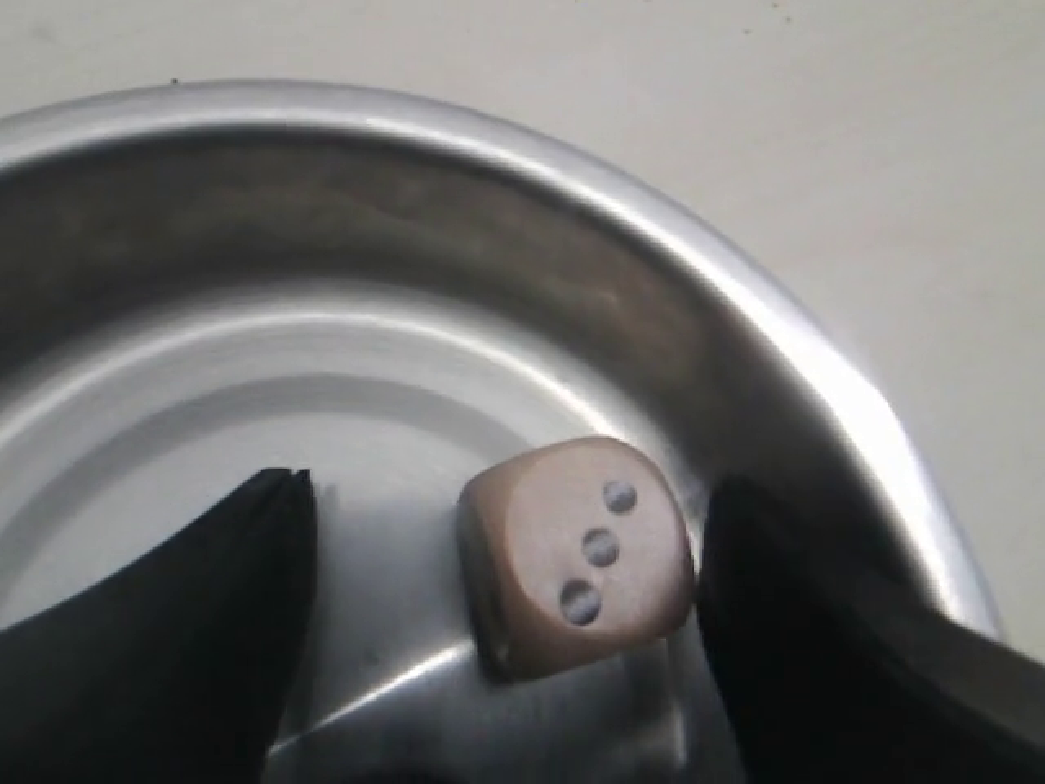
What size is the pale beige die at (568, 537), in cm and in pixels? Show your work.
Real span ≈ 2.9 cm
Endpoints: (542, 447), (603, 657)
Span in the image = √((603 − 542)² + (657 − 447)²) = 219 px
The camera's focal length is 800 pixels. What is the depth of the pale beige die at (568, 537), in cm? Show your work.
Depth = focal length × real span / span in the image = 800 × 2.9 / 219 = 10.6 cm
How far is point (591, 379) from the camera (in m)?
0.145
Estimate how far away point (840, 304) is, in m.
0.171
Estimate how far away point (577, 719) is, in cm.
13.3
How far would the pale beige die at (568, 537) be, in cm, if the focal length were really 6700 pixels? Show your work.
Depth = focal length × real span / span in the image = 6700 × 2.9 / 219 = 88.7 cm
